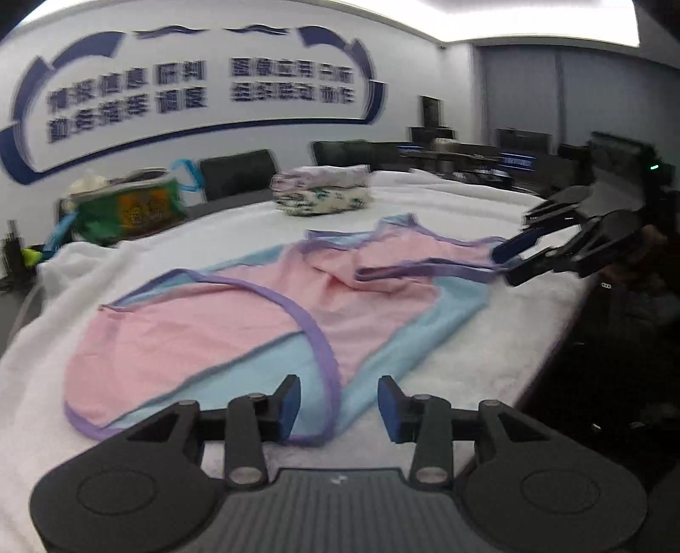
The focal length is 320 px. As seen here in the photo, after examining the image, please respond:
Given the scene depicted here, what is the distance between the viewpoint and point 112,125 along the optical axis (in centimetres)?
168.6

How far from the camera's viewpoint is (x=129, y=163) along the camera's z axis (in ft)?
6.273

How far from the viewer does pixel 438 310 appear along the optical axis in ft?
0.848

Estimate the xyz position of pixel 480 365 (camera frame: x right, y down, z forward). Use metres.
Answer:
(0.095, 0.039, 0.195)

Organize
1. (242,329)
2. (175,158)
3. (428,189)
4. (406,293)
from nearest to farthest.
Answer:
(242,329)
(406,293)
(428,189)
(175,158)

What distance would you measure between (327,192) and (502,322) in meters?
0.447

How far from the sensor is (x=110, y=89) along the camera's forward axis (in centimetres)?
152.6

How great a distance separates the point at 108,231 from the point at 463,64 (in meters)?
4.828

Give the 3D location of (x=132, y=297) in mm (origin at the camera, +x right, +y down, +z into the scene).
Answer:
(-236, -11, 304)

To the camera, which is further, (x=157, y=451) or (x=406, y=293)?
(x=406, y=293)

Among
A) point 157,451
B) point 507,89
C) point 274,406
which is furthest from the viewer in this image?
point 507,89

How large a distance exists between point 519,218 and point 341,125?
3036 mm

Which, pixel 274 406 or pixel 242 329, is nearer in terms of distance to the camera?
pixel 274 406

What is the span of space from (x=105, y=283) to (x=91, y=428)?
0.290m

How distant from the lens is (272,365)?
0.205 m

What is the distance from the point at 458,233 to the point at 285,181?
1.131ft

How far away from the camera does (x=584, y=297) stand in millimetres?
274

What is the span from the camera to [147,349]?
22.4 centimetres

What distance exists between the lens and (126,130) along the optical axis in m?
1.783

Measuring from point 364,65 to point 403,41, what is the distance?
0.889m

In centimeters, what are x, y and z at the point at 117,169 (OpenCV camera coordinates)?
(-176.6, -109.0, 187.1)

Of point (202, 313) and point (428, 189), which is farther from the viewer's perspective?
point (428, 189)

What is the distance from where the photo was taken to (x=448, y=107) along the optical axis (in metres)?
3.696
